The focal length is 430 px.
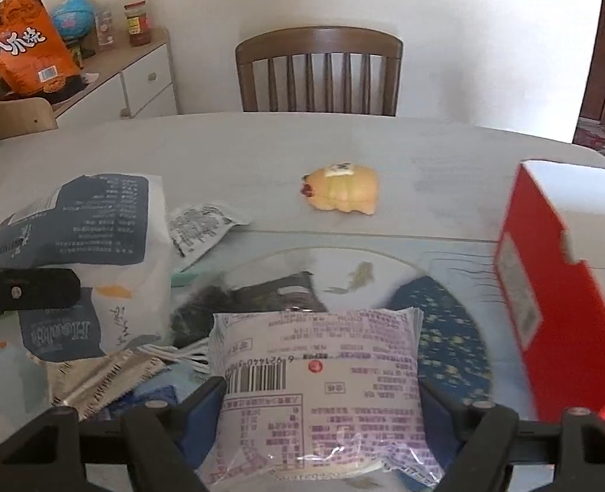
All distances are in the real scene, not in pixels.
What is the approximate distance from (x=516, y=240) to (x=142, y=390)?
29.9 cm

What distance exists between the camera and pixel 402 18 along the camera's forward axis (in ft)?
3.527

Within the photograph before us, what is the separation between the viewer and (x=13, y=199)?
0.521 meters

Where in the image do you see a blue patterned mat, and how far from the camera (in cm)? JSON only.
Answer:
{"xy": [449, 334], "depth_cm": 31.4}

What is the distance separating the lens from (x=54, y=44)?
26.13 inches

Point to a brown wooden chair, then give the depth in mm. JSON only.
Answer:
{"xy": [320, 41], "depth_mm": 1077}

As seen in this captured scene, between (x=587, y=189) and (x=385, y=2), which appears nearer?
(x=587, y=189)

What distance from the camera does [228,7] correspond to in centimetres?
111.0

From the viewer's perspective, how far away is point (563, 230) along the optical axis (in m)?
0.239

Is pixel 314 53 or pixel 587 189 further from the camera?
pixel 314 53

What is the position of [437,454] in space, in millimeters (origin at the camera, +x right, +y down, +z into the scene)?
(37, 57, 106)

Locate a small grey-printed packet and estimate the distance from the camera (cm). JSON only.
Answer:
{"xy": [197, 229], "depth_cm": 40.5}

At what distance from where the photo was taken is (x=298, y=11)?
1101 mm

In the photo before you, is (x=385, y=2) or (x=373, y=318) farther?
(x=385, y=2)

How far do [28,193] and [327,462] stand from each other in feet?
1.939

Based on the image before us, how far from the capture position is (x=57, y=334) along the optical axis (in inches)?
7.40

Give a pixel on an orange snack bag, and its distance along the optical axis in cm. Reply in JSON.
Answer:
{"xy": [22, 42], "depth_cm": 63.6}

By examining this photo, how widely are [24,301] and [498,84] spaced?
1308 millimetres

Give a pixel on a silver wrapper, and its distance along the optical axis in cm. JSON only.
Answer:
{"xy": [98, 381], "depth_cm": 25.9}

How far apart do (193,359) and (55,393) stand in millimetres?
103

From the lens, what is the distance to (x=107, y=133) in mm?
656

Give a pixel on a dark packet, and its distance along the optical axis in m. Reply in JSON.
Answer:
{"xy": [244, 299], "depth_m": 0.321}

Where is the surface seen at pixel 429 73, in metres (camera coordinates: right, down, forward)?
(0.362, -0.508, 1.165)
